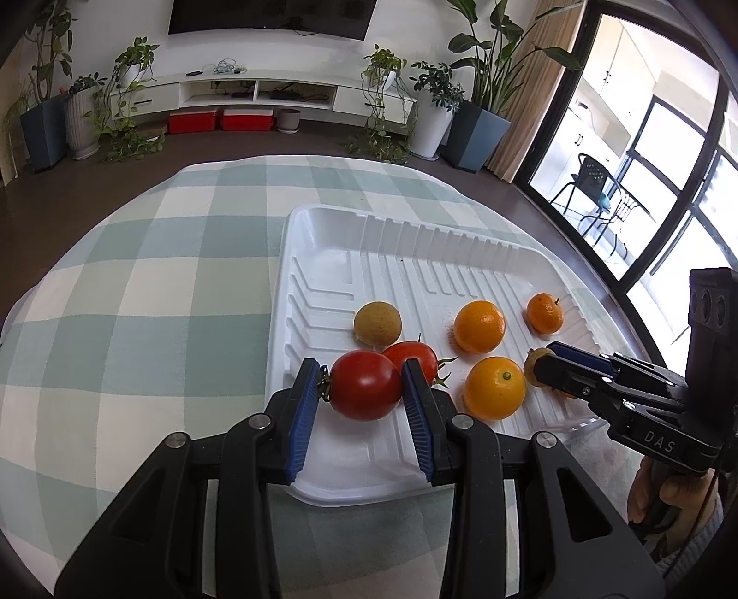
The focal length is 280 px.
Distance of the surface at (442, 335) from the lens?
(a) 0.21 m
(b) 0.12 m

(a) 0.21 m

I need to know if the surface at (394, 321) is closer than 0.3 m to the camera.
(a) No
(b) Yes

(b) Yes

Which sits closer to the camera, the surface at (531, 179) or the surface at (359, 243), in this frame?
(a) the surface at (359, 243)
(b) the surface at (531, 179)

(a) the surface at (359, 243)

